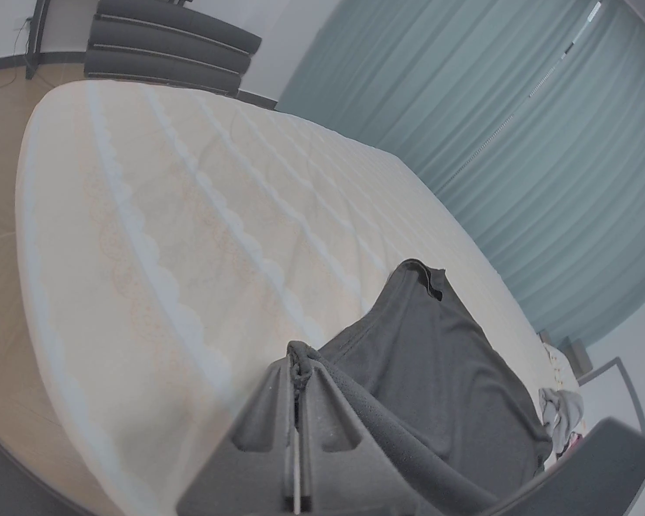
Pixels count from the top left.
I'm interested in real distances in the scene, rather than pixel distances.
Measured point to point, the point at [491, 236] and the point at [227, 56] are 89.2 inches apart.
Straight-line distance, the point at [243, 273] to the point at [295, 329]: 2.2 inches.
The depth of the point at [295, 329] exceeds that of the point at [212, 398] by 2.3 inches.
The range from the camera to the point at [491, 236] is 52.5 inches.
The point at [193, 78] and the point at [212, 398] sit about 76.5 inches from each other.
